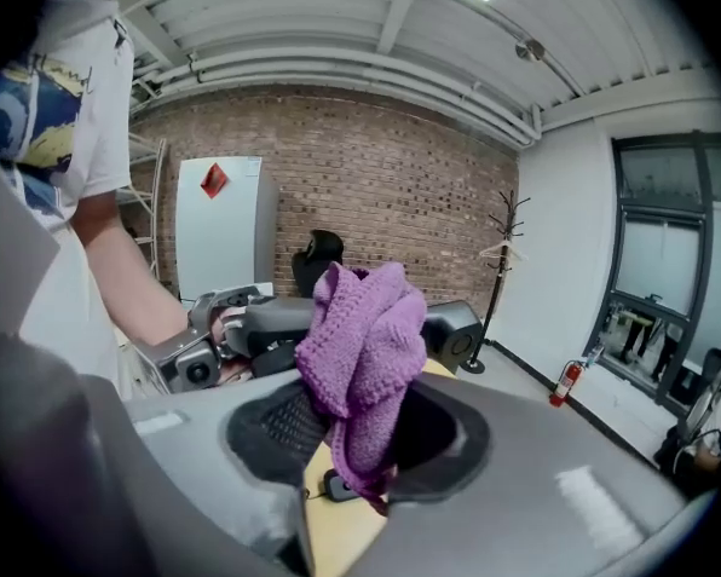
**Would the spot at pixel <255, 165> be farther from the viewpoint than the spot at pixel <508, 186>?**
No

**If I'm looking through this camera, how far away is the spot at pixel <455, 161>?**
About 149cm

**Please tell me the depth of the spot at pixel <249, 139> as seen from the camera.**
About 116cm

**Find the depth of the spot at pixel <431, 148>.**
About 142cm

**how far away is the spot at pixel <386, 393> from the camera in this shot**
About 7cm

